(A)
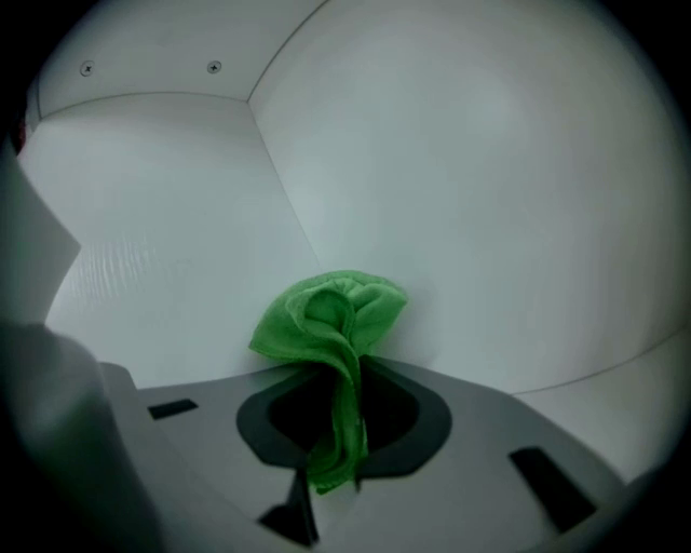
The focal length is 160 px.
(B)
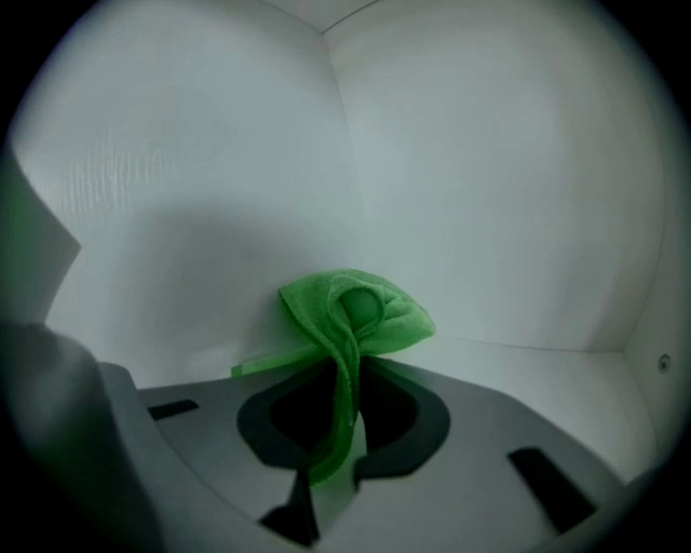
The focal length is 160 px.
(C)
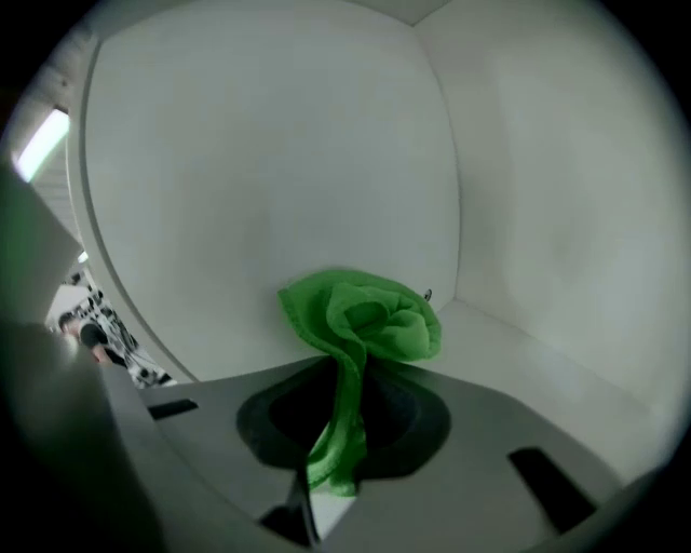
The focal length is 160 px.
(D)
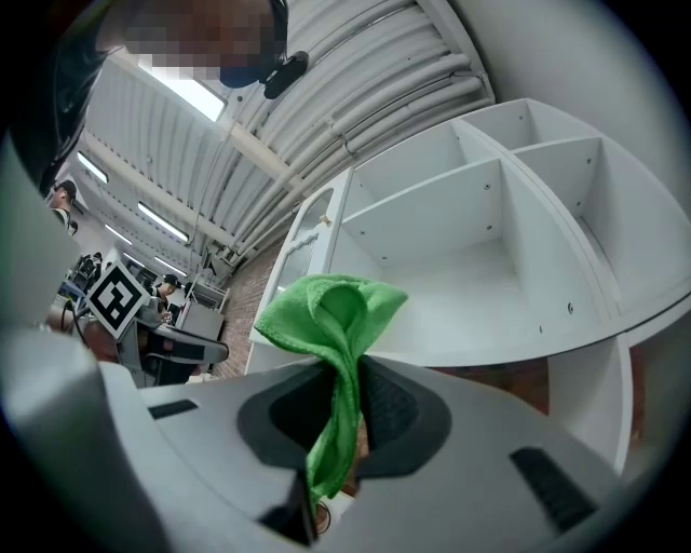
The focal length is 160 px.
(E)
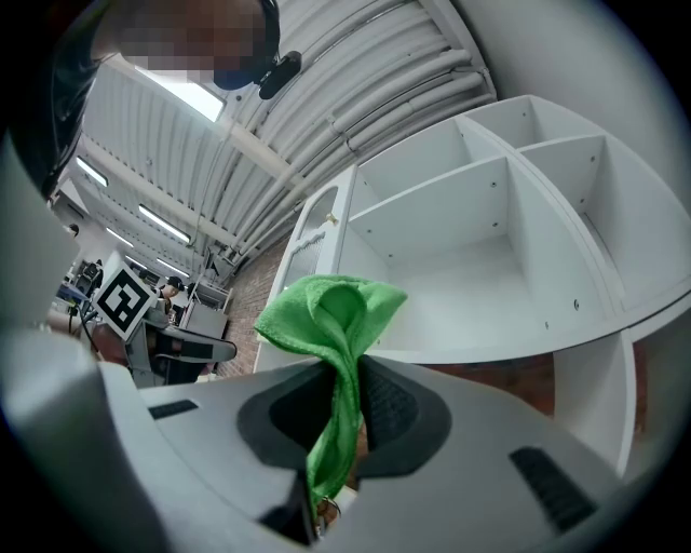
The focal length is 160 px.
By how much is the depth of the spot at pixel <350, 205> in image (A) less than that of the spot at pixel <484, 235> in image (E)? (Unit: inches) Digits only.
10.3
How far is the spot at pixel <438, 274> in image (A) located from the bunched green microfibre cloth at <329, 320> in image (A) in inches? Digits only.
2.8
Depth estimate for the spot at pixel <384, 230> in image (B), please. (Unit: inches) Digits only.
6.0
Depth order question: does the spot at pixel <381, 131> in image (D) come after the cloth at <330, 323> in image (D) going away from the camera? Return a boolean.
True
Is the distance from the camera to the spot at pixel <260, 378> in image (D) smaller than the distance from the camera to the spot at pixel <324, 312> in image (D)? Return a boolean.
True
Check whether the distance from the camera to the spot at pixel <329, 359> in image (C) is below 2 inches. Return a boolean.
False
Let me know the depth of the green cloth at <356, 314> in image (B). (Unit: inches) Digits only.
4.2
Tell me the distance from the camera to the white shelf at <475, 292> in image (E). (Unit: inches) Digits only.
13.9
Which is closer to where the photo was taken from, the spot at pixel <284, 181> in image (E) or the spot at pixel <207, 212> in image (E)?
spot at pixel <284, 181> in image (E)
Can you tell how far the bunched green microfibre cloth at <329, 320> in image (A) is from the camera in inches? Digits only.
4.0
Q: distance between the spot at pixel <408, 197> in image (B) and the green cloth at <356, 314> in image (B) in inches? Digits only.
4.2
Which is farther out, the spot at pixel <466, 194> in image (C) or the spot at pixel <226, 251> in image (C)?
spot at pixel <466, 194> in image (C)
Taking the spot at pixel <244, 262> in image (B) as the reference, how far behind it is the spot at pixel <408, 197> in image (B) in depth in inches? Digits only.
1.9
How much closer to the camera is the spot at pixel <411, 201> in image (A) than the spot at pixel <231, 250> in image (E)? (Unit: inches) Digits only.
97.7
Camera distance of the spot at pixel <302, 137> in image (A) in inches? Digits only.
4.3
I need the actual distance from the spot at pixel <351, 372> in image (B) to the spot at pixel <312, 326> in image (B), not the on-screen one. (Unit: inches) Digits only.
1.5
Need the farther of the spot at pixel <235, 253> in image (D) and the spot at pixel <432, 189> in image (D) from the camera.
spot at pixel <235, 253> in image (D)
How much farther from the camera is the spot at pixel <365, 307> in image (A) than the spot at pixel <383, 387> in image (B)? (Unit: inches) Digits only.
1.2
